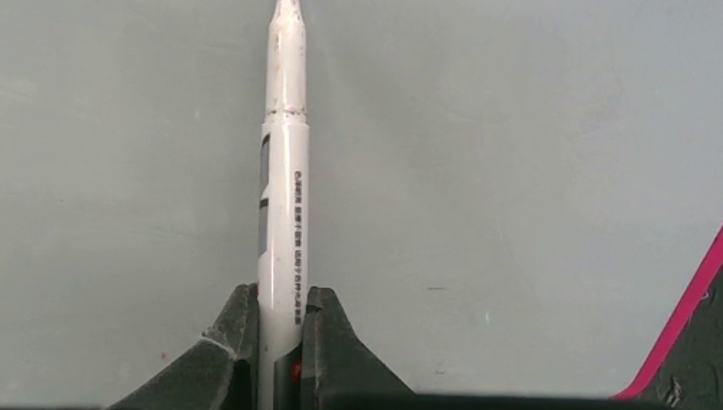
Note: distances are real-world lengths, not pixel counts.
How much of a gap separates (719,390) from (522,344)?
129 mm

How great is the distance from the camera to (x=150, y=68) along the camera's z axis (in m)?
0.15

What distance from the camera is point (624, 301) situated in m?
0.21

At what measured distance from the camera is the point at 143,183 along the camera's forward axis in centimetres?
17.1

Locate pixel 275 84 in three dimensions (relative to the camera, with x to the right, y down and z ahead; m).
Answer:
(-0.018, -0.025, 0.128)

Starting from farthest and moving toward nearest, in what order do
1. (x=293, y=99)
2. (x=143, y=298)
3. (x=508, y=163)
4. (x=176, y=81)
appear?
(x=143, y=298) > (x=508, y=163) > (x=176, y=81) > (x=293, y=99)

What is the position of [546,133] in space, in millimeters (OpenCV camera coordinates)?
(47, -18, 163)

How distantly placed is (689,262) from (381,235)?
9.8 cm

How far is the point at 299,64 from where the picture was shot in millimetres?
129

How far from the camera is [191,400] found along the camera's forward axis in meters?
0.07

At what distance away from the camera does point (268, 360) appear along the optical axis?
108 mm

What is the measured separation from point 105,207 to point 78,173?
14 mm

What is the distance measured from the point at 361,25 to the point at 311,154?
0.04m

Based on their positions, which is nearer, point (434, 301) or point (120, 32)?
point (120, 32)

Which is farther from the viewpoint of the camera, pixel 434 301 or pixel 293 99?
pixel 434 301

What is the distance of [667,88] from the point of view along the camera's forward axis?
0.16 meters

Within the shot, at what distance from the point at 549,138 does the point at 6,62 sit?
0.14m

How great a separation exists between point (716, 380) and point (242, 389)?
28.3 centimetres

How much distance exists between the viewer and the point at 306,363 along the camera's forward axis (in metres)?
0.09

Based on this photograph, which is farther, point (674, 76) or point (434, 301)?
point (434, 301)

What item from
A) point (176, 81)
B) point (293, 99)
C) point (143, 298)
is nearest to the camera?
point (293, 99)

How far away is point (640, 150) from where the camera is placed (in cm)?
16.9

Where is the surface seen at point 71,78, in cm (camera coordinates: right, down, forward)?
(-7.0, -3.0, 14.7)
